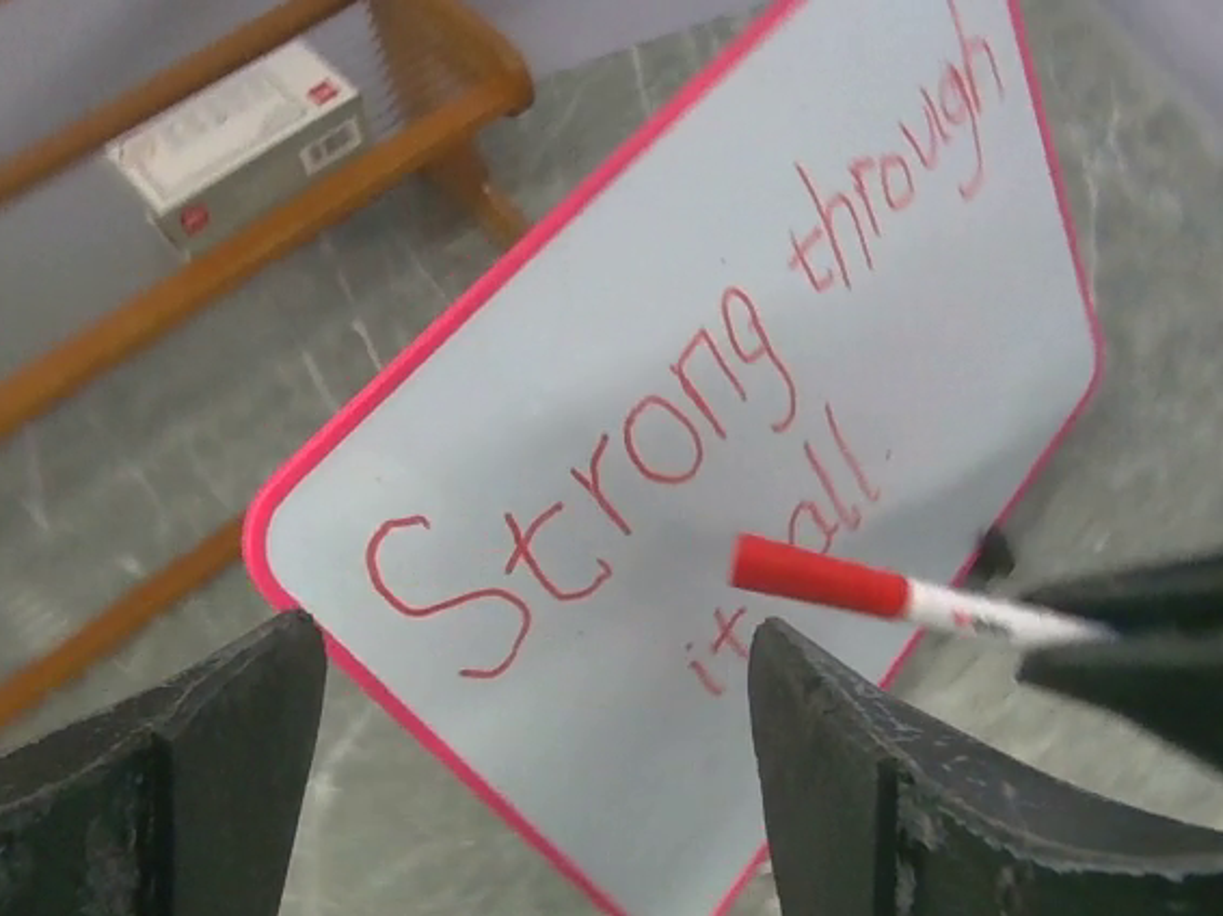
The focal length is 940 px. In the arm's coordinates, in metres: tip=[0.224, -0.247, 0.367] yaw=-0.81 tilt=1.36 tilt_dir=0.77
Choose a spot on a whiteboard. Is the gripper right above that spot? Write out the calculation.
Whiteboard: at (934, 368)
Spot straight below the gripper: (555, 847)
Offset right in the image ≈ 0.177 m
Offset up in the image ≈ 0.221 m
Image right, in the arm's axes = (cos(yaw), sin(yaw)) = (cos(-0.81), sin(-0.81)) = (0.689, -0.724)
Image up, in the arm's axes = (-sin(yaw), cos(yaw)) = (0.724, 0.689)
Move = offset right × image right + offset up × image up = 0.177 × (0.689, -0.724) + 0.221 × (0.724, 0.689) = (0.282, 0.024) m
Goal = tip + move = (0.224, -0.247) + (0.282, 0.024) = (0.506, -0.223) m
Distance to move = √(0.282² + 0.024²) = 0.283 m
Lined up (within 0.02 m)? 0.283 ≥ 0.02, so no
